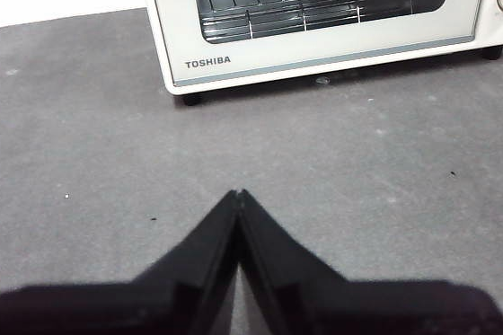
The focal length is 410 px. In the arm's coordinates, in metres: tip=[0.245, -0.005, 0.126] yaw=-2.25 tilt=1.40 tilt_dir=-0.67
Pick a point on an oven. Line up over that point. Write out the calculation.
Oven: at (373, 4)
Where the gripper would land: below the image
Error right in the image ≈ 0.120 m
Error up in the image ≈ 0.275 m
Image right, in the arm's axes = (cos(yaw), sin(yaw)) = (cos(-2.25), sin(-2.25)) = (-0.628, -0.778)
Image up, in the arm's axes = (-sin(yaw), cos(yaw)) = (0.778, -0.628)
Move = error right * image right + error up * image up = 0.120 * (-0.628, -0.778) + 0.275 * (0.778, -0.628) = (0.139, -0.266) m
Goal = tip + move = (0.245, -0.005) + (0.139, -0.266) = (0.384, -0.271) m
Length of the move = sqrt(0.139^2 + (-0.266)^2) = 0.300 m
Already lined up (within 0.02 m)? 0.300 >= 0.02, so no
